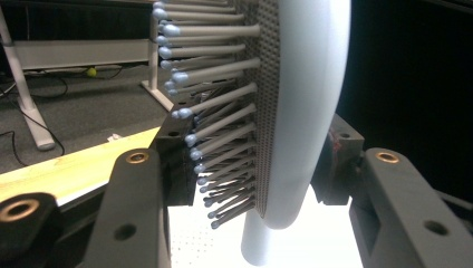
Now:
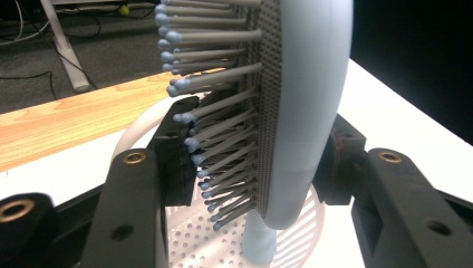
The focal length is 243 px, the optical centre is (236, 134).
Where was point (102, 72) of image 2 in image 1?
[67, 129]
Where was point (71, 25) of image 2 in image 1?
[37, 86]
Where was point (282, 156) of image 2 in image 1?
moved
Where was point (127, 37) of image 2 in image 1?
[94, 96]
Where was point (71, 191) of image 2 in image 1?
hidden
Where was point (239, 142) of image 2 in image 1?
moved
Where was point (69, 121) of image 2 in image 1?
[67, 174]
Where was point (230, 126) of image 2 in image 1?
moved
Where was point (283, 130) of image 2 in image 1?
moved
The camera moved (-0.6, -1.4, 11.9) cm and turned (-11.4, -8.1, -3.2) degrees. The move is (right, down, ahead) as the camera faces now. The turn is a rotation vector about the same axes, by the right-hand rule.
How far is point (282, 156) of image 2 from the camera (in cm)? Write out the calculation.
In image 1: it moved, so can't triangulate
Depth by eye ≈ 7.5 cm
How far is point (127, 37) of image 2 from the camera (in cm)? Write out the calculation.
In image 1: (94, 96)
Lens distortion: small
Corrected for the turn = (94, 96) rotated by (11.4, 8.1, 3.2) degrees = (134, 42)
Parallax in x = 134 - 127 = 7 px, too small to triangulate
Depth by eye ≈ 150.7 cm
